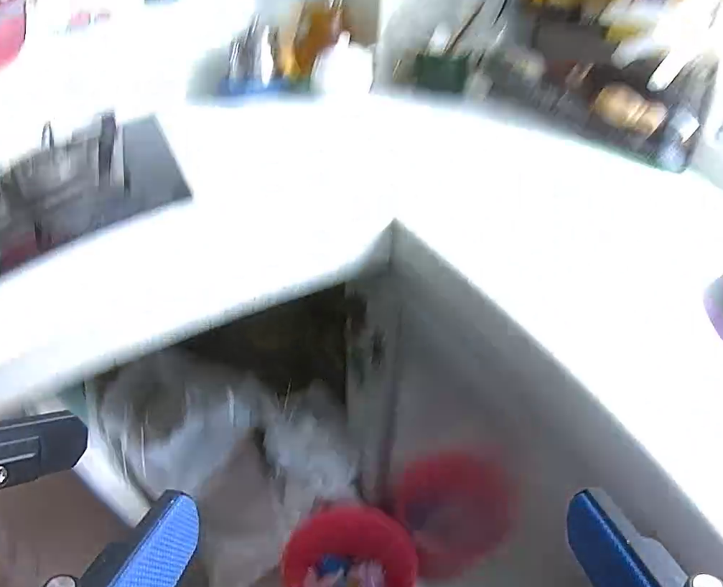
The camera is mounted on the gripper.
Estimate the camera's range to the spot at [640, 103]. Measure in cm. 43.3cm.
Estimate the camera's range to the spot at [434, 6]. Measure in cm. 55.7cm.
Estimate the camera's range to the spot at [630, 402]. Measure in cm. 16.0cm.
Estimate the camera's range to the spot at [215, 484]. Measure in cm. 53.7cm.
